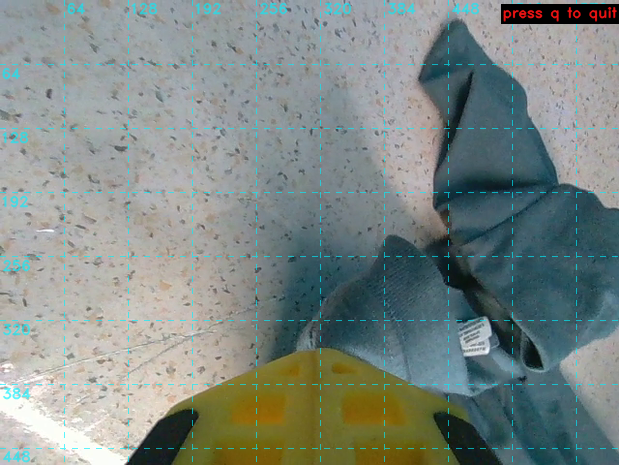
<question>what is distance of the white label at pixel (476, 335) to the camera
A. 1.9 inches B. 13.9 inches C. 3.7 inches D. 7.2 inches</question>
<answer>D</answer>
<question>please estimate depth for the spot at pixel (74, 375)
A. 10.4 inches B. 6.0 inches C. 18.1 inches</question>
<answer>B</answer>
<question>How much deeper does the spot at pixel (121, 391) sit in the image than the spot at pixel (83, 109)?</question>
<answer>0.9 inches</answer>
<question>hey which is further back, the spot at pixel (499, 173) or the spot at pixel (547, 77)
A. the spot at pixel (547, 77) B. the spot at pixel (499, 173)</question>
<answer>A</answer>
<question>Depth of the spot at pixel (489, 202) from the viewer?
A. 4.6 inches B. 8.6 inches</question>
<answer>B</answer>
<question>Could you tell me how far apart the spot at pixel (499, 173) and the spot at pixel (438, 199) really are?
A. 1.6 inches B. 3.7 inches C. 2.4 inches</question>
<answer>A</answer>
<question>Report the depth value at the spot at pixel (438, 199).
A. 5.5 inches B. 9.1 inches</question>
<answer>B</answer>
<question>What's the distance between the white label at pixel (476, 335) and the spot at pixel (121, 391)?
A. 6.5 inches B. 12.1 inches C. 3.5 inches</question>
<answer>A</answer>
